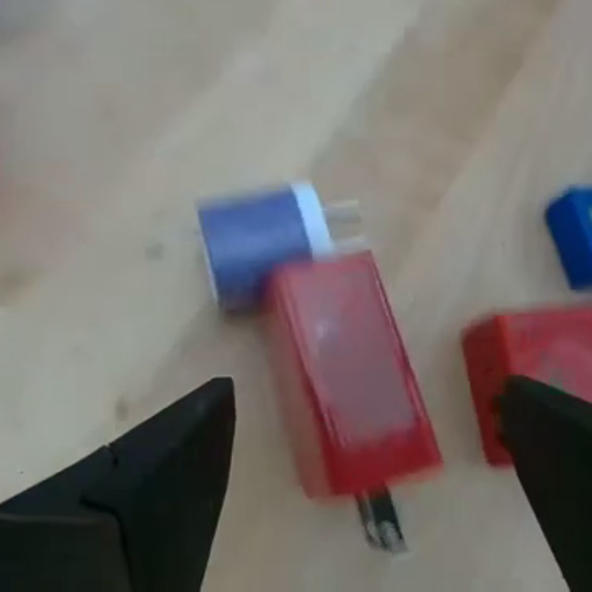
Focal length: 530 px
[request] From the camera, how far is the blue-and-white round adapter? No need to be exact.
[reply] 142 mm
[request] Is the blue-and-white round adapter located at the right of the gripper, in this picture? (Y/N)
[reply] N
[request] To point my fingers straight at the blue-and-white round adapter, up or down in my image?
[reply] up
